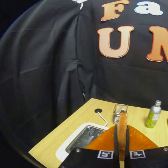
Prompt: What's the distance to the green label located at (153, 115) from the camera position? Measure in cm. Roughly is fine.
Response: About 33 centimetres

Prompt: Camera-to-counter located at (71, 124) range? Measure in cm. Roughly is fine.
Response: About 52 centimetres

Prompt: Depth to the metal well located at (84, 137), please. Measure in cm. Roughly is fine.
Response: About 27 centimetres

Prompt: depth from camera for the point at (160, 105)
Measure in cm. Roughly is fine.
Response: About 54 centimetres

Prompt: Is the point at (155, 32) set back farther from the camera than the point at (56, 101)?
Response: No

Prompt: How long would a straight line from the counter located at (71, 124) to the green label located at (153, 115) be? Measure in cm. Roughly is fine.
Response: About 47 centimetres

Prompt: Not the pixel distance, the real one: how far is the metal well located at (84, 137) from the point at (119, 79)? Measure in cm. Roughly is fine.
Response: About 64 centimetres

